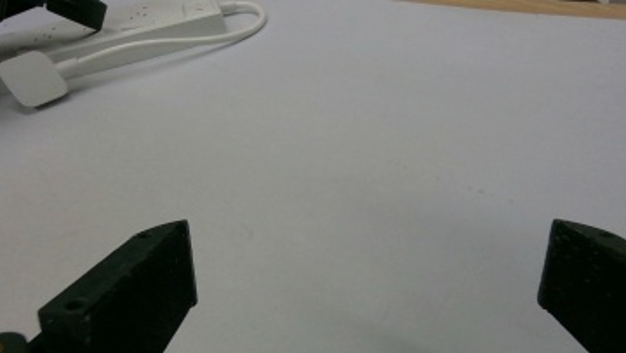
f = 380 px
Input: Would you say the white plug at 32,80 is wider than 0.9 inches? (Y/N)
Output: Y
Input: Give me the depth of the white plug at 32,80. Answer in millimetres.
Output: 298 millimetres
